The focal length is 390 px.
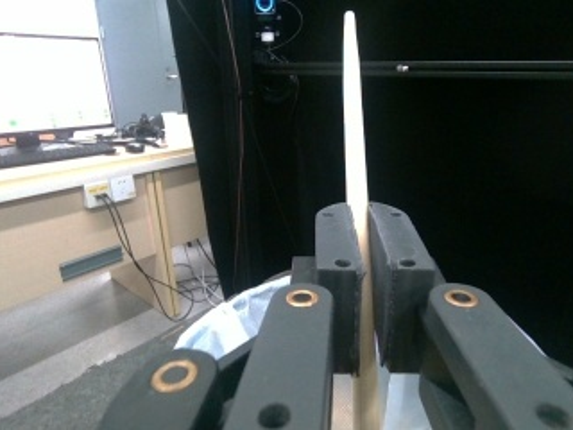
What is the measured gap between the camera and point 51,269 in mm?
1371

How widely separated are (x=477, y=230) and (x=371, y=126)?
0.436 metres

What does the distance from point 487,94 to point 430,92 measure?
15.1 cm

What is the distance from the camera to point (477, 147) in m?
0.972

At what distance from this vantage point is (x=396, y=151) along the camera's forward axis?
114.2cm

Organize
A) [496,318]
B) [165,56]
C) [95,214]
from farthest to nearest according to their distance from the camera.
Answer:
[165,56] > [95,214] > [496,318]

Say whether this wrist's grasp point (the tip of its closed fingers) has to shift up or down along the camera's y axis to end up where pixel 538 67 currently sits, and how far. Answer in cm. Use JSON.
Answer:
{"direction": "up", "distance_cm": 33.1}

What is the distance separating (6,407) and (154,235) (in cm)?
71.6

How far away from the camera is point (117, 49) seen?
4.102m

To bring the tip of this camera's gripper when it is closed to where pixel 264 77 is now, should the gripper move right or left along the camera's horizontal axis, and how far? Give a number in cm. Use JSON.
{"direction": "left", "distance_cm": 9.4}

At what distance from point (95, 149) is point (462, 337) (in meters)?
1.701

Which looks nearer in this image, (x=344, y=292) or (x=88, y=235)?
(x=344, y=292)

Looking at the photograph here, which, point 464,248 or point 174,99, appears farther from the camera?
point 174,99

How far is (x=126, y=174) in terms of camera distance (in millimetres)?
1456

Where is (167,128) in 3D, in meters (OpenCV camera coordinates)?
(-0.568, -0.418, 1.923)

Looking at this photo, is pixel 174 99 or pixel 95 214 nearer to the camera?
pixel 95 214

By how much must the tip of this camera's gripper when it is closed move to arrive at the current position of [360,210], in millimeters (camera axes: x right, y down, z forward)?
(3, -9, 4)

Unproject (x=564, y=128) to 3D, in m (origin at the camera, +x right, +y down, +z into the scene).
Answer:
(0.632, -0.197, 0.825)

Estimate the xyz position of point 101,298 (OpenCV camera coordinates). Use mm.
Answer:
(-884, 400, 1939)

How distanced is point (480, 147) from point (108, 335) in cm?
156.6

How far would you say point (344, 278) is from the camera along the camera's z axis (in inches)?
3.03

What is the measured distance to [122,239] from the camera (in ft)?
4.969

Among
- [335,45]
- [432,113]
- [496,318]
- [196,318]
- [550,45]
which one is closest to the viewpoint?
[496,318]

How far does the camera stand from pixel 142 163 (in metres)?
1.498

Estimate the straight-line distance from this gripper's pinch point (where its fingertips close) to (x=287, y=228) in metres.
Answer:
1.471

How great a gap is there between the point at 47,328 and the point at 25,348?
122mm

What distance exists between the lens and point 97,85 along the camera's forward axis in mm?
1654
